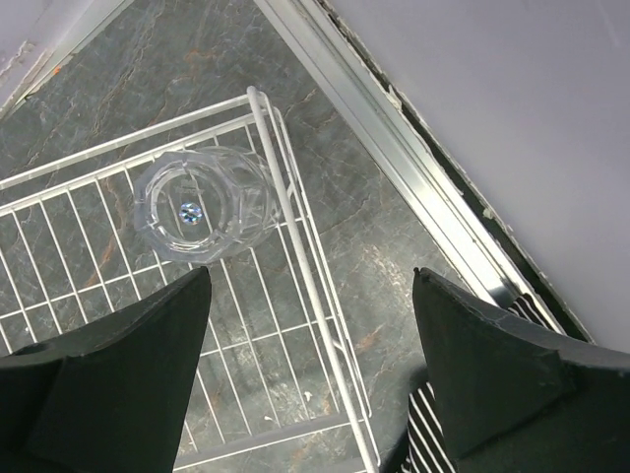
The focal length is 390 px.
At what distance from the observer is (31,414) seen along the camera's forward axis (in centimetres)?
5.6

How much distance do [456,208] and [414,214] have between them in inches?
2.90

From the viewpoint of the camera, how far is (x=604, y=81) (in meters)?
0.136

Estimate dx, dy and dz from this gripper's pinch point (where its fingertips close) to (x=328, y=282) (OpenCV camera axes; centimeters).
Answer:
(1.4, 2.4, 20.8)

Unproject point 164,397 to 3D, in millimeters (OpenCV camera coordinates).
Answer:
(-41, 44, 105)

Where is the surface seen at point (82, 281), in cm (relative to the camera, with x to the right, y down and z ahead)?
(-22.7, 4.2, 37.2)

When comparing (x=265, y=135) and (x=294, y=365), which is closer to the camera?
(x=265, y=135)

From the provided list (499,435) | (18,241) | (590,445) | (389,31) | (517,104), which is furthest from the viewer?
(18,241)

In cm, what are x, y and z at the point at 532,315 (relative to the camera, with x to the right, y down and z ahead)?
(20.7, 7.4, 36.2)

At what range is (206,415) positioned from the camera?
0.384 m

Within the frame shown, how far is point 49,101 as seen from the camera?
35.0cm

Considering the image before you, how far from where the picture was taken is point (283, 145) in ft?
1.113

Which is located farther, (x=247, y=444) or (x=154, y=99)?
(x=247, y=444)

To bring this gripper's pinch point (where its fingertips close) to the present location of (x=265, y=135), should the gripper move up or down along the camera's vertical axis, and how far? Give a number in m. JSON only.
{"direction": "up", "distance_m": 0.072}

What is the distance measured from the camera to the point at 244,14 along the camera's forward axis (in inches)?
13.02

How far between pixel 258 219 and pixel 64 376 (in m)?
0.188

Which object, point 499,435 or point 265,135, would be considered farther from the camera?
point 265,135

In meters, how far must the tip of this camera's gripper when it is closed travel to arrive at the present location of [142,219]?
0.126

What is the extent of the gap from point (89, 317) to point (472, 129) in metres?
0.386

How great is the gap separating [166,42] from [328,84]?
14.8 cm

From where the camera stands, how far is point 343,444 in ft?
1.246

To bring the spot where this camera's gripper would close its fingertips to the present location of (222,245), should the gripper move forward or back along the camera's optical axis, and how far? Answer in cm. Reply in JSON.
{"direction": "forward", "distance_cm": 7.1}

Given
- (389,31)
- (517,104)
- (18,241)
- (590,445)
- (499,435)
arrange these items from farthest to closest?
(18,241)
(389,31)
(517,104)
(499,435)
(590,445)

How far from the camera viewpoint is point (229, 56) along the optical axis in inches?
13.22

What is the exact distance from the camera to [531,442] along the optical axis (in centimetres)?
7.2

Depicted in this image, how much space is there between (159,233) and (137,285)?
0.174 metres

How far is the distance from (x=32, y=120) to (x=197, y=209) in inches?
9.97
